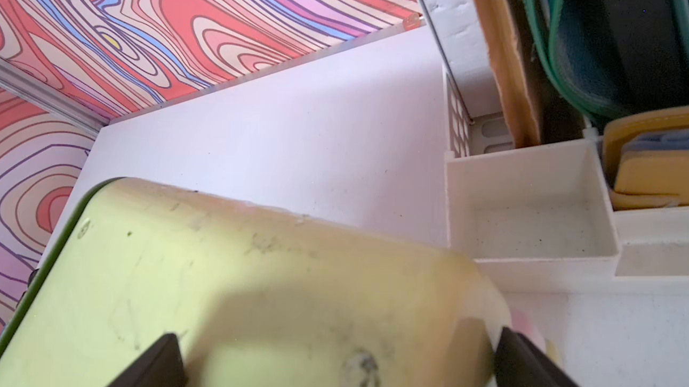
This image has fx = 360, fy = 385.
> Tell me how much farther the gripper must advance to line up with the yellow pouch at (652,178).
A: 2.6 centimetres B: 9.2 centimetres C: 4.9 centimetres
B
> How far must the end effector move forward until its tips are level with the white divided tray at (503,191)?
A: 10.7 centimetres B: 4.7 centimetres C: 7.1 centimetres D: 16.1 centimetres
D
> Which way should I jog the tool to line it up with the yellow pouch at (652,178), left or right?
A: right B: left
A
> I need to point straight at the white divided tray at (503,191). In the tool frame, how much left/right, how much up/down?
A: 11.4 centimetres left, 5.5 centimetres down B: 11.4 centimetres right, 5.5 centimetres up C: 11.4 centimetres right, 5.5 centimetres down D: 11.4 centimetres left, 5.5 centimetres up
C
